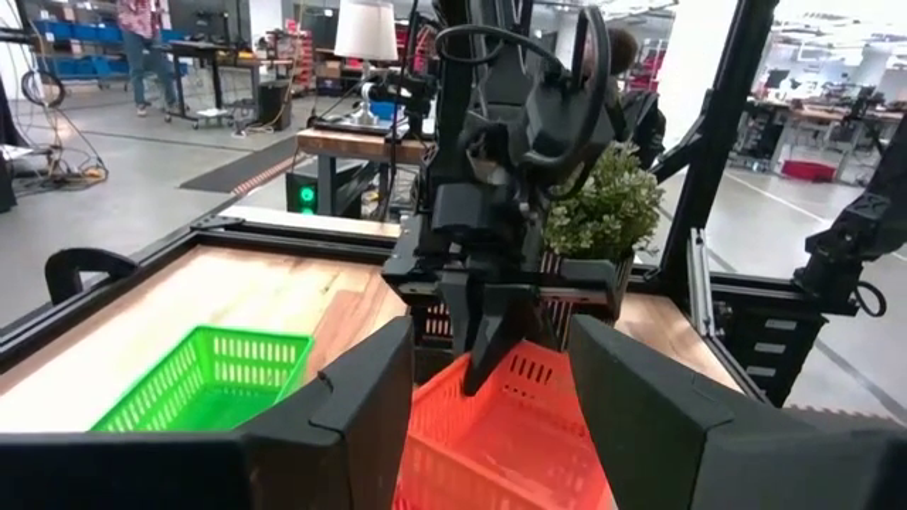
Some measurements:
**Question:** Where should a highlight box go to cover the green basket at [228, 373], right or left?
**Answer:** Left

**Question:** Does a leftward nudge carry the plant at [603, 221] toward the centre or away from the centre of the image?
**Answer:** Toward the centre

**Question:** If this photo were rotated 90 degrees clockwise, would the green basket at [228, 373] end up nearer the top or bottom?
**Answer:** Top

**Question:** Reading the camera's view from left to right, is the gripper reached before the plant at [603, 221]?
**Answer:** Yes

